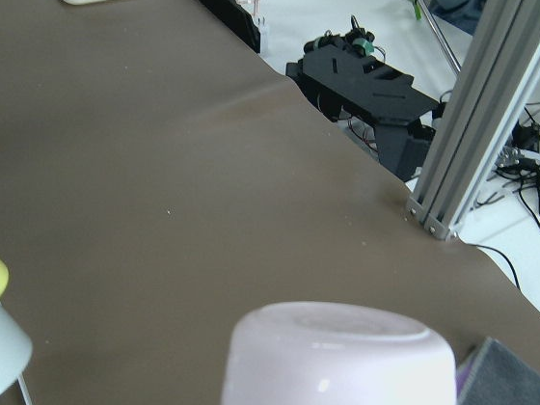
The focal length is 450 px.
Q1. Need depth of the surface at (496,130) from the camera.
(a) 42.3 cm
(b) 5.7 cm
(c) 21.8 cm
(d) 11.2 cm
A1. (a)

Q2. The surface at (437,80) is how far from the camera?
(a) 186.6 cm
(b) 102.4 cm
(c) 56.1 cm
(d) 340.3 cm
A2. (b)

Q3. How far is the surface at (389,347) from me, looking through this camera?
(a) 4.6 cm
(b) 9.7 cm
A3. (b)

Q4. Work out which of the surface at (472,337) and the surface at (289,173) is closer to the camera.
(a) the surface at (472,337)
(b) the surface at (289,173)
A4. (a)

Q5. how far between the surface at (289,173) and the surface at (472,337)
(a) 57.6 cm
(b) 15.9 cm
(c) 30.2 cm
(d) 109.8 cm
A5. (c)

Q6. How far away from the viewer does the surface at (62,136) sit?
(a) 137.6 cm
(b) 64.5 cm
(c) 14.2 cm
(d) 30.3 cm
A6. (b)

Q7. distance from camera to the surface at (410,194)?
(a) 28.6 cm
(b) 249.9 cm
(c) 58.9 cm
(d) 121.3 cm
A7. (c)

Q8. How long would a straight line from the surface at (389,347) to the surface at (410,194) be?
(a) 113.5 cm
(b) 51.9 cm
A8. (b)

